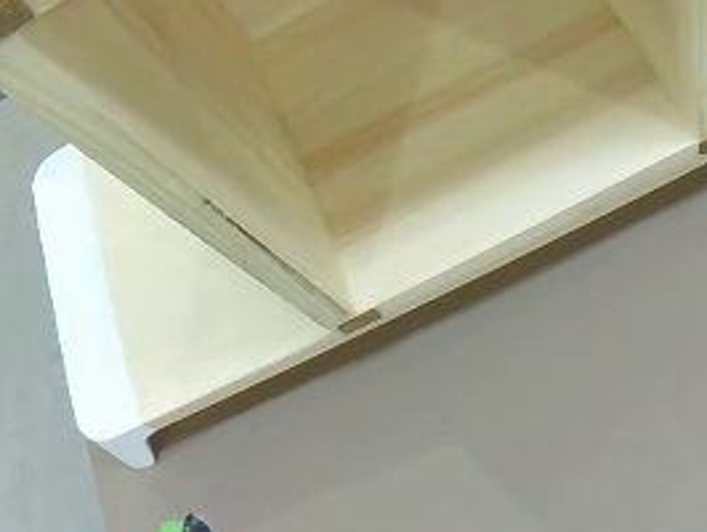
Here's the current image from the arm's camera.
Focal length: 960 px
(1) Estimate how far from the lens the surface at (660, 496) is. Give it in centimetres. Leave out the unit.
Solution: 44.0
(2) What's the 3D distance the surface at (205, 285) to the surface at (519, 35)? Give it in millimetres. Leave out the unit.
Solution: 208
